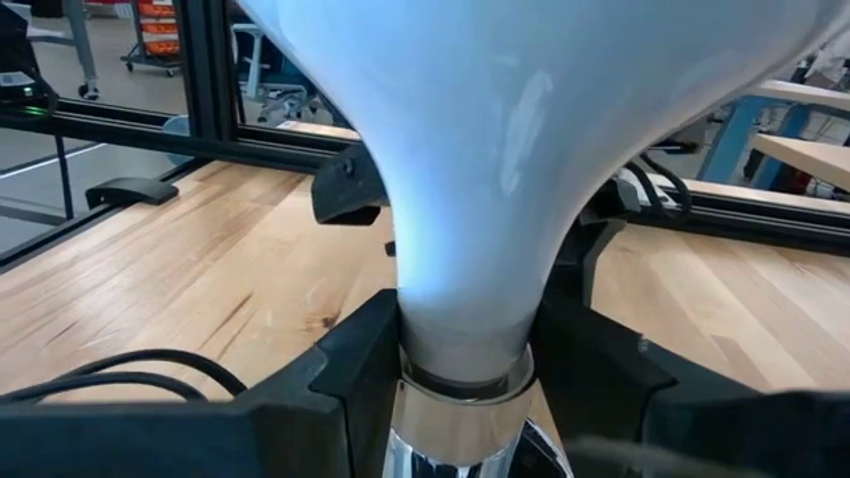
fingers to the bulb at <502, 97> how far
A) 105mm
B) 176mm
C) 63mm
C
